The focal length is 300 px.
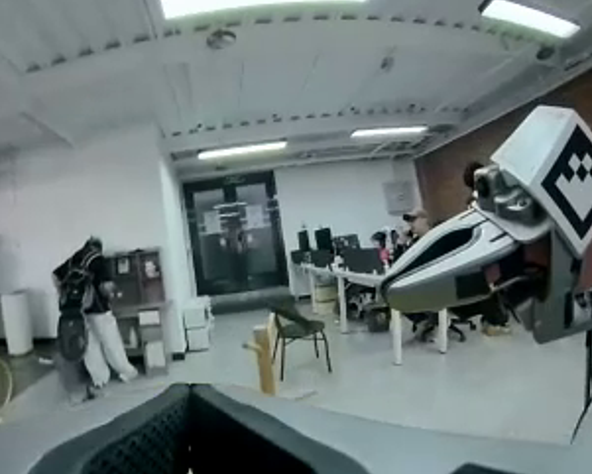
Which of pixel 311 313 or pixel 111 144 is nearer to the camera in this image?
pixel 111 144

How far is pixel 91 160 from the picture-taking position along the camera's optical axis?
2846 millimetres

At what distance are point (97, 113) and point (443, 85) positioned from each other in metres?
4.48

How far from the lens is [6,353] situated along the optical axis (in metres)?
2.11

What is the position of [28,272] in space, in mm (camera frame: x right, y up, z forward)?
(-3115, -447, 2548)

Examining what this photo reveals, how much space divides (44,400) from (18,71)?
9.331 feet

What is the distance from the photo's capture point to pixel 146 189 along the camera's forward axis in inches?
119.50

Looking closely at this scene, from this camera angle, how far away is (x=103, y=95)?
7.759ft

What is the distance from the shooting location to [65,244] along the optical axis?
2.71m

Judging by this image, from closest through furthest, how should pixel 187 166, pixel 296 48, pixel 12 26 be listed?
1. pixel 12 26
2. pixel 296 48
3. pixel 187 166

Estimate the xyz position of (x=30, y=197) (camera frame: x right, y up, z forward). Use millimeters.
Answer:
(-3127, 509, 2591)

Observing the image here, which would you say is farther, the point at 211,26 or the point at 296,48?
the point at 296,48

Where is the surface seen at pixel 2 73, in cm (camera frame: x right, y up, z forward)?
(-211.2, 133.5, 135.1)

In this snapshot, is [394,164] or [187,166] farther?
[394,164]

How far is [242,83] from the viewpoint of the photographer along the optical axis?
300.3 centimetres

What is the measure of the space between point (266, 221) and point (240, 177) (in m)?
0.87

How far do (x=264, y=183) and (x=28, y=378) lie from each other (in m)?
4.44

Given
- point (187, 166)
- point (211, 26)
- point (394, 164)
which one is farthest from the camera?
point (394, 164)

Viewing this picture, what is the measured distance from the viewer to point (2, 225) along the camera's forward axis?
2.45 m

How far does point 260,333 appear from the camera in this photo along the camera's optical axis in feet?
1.39

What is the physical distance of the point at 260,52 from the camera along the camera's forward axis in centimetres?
241.4

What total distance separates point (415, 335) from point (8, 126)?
204.13 inches

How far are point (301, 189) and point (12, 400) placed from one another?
16.166 ft
